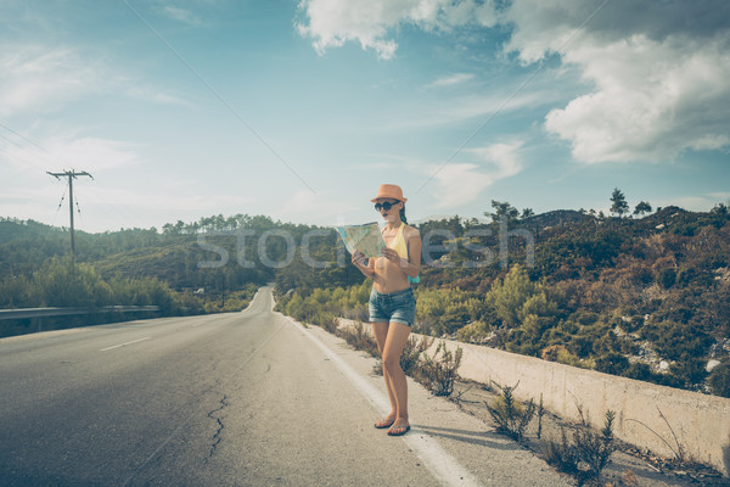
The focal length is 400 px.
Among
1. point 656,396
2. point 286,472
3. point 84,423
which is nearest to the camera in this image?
point 286,472

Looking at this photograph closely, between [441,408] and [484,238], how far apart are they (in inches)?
1115

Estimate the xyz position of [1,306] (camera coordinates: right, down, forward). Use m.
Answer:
(-15.10, 2.61, 16.56)

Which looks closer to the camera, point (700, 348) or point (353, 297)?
point (700, 348)

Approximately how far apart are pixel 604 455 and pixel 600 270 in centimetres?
1522

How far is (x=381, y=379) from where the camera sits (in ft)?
21.1

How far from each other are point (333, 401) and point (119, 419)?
93.3 inches

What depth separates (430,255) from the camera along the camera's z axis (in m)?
34.6

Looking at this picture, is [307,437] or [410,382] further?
[410,382]

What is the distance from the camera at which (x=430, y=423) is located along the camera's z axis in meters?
4.13

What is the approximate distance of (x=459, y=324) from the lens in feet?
45.9

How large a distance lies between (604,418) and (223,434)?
145 inches

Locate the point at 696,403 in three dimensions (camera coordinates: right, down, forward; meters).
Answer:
(2.59, 1.25, 3.12)

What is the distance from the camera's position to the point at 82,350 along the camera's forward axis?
9625mm

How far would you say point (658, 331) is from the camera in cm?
966

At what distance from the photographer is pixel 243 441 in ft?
11.7

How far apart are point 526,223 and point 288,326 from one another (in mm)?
29043

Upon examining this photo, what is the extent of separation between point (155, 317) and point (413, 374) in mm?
31604

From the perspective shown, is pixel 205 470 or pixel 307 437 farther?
pixel 307 437

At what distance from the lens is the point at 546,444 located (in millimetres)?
3367

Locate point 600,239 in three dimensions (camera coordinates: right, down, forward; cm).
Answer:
(1095, -20, 1853)

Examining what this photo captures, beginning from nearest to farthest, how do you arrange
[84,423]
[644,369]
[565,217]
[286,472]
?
1. [286,472]
2. [84,423]
3. [644,369]
4. [565,217]

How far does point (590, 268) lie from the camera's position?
16438 mm
